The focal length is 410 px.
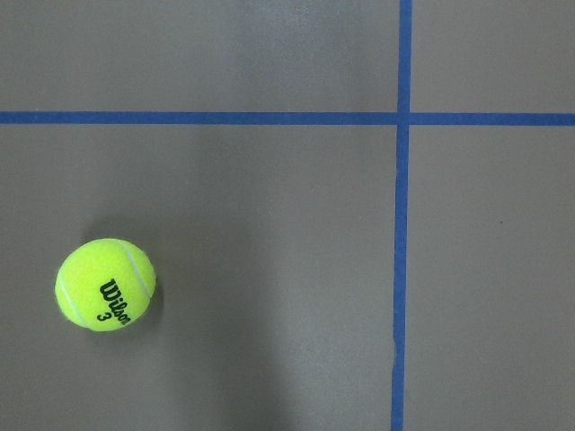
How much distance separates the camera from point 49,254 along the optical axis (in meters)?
0.351

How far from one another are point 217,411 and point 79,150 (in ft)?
0.820

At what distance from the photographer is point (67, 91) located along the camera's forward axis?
1.132 ft

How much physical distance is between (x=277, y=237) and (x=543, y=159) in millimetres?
227

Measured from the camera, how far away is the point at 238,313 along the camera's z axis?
34.9cm

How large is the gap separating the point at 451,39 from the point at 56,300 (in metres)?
0.395

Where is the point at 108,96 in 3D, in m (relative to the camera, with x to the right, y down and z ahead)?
(-0.149, -0.098, 0.345)

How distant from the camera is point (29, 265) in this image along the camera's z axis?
352mm

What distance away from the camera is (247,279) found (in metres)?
0.348

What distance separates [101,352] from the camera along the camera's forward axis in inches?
13.90

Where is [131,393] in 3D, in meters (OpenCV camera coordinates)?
(-0.133, 0.154, 0.353)

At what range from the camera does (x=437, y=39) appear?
0.336 m

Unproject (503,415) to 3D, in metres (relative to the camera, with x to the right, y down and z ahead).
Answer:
(0.181, 0.169, 0.346)

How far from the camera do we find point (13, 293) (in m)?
0.353

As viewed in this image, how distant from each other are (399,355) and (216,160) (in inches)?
8.78

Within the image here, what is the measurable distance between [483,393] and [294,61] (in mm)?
318

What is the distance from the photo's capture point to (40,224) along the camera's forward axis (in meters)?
0.350

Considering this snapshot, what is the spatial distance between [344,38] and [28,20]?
10.38 inches
